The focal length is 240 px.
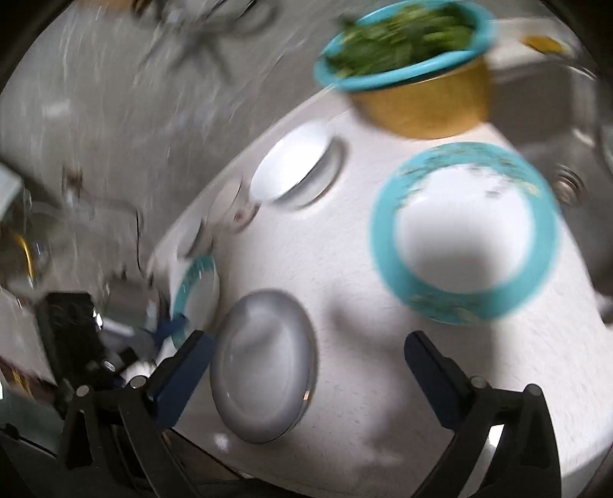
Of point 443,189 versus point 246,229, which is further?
point 246,229

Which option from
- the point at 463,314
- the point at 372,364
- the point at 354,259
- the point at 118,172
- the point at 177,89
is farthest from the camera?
the point at 118,172

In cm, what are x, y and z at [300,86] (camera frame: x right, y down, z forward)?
(-1.5, -34.5, 35.7)

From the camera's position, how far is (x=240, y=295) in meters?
0.364

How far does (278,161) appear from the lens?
1.259 ft

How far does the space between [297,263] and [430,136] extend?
0.791ft

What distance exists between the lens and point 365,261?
0.240 m

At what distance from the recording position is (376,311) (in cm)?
21.5

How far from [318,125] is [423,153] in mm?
170

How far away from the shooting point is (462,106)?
0.573 ft

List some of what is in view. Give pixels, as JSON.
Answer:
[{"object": "steel sink", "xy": [567, 161]}]

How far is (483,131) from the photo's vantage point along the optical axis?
0.635 feet

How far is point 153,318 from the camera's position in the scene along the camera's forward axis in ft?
1.778

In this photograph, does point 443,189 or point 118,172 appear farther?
point 118,172

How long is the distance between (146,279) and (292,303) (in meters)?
0.785

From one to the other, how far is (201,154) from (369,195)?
430mm

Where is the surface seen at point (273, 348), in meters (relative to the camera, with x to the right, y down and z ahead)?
(-0.043, 0.102, 0.277)

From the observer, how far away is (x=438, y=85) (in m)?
0.154
